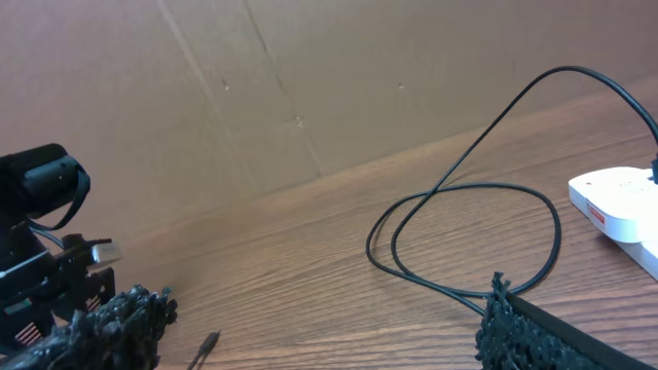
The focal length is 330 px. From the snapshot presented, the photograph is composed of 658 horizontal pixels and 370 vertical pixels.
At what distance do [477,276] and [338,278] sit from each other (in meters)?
0.149

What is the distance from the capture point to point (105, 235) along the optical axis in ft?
2.672

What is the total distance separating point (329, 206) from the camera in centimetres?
54.7

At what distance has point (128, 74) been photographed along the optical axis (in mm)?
623

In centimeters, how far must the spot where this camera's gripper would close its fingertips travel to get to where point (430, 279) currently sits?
26.5

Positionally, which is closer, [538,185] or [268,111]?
[538,185]

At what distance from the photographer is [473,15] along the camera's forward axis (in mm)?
509

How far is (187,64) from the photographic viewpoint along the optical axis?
1.972ft

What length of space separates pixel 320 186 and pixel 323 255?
210 mm

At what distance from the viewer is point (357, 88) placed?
0.581 meters

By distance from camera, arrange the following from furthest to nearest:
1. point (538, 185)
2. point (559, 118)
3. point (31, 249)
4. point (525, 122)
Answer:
point (525, 122)
point (559, 118)
point (538, 185)
point (31, 249)

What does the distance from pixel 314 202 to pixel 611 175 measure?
39.3 centimetres

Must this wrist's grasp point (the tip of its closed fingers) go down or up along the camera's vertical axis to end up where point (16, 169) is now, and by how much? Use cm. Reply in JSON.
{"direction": "up", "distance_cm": 4.9}

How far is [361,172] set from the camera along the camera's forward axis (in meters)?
0.610

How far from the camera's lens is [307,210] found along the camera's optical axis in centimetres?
56.2

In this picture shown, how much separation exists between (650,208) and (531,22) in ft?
1.250

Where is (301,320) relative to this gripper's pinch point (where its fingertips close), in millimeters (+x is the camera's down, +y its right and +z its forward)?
(109, -25, 257)

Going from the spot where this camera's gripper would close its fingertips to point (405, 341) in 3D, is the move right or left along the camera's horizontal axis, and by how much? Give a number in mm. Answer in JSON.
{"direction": "right", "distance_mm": 68}

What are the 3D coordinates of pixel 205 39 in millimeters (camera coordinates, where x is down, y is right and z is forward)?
(-251, -211, 578)

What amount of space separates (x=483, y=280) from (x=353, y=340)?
0.132 m

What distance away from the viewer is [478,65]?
53.9 cm

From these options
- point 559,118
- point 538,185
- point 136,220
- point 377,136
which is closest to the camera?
point 538,185

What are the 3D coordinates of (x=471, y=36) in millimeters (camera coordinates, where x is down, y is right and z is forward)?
(-232, 229, 523)

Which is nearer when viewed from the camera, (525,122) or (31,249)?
(31,249)

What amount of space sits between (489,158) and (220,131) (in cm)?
47.9

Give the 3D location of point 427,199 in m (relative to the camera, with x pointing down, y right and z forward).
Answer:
(0.022, 0.136, 0.450)
